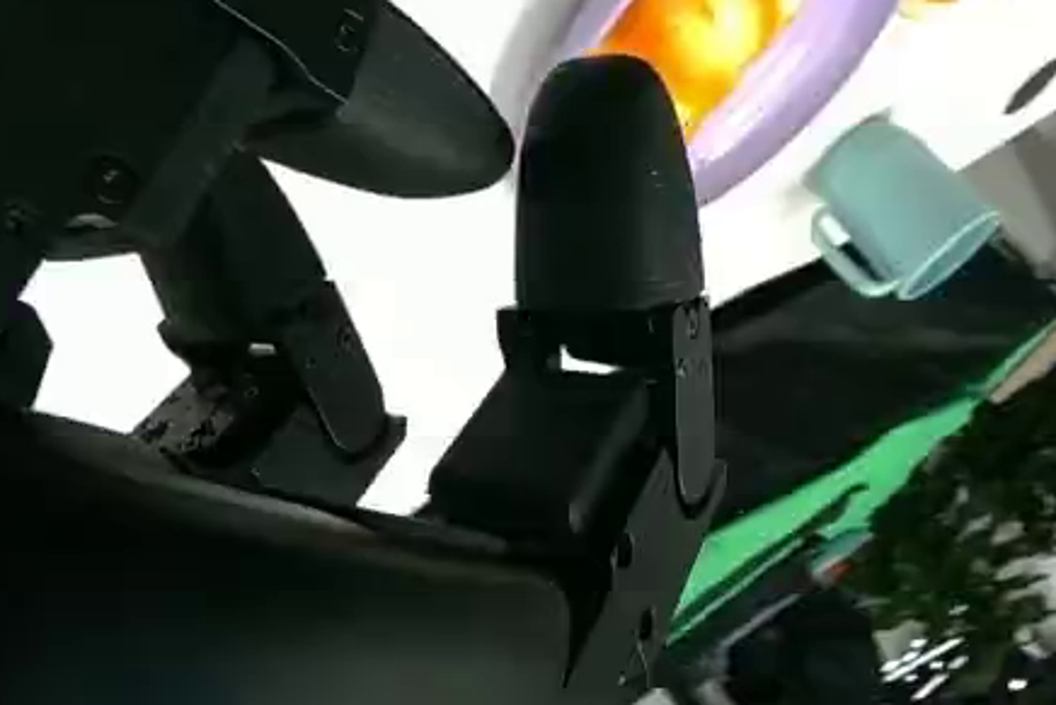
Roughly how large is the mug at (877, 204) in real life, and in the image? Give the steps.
Actual size: about 11.2 cm
Edges: (826, 153), (951, 278)
Size in the image = sqrt((951 - 826)^2 + (278 - 153)^2) = 177 px
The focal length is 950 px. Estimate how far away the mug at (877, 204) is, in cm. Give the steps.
Distance = focal length * actual size / size in the image = 950 * 11.2 / 177 = 60.1 cm
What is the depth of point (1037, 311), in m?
1.20
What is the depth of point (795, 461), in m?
1.03
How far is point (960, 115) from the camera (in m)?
0.68
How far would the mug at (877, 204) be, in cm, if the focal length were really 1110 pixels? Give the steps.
Distance = focal length * actual size / size in the image = 1110 * 11.2 / 177 = 70.2 cm
